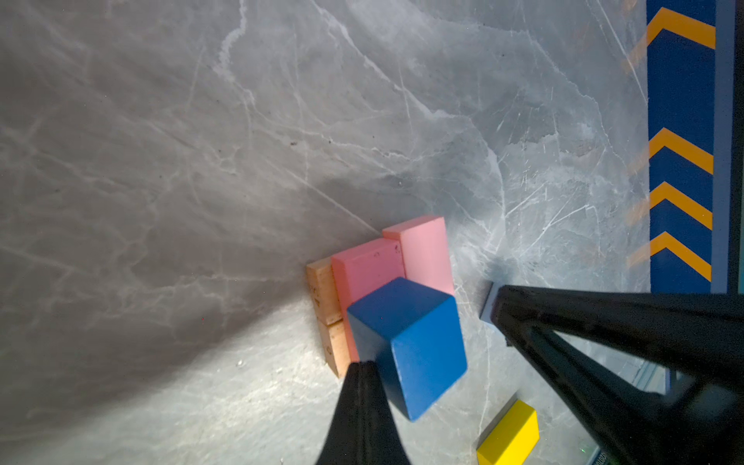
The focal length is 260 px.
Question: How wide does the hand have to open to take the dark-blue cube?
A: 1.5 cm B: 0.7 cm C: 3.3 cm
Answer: C

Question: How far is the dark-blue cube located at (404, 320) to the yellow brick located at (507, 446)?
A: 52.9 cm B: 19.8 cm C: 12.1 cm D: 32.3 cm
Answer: B

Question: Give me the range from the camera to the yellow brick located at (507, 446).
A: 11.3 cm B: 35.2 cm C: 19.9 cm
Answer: C

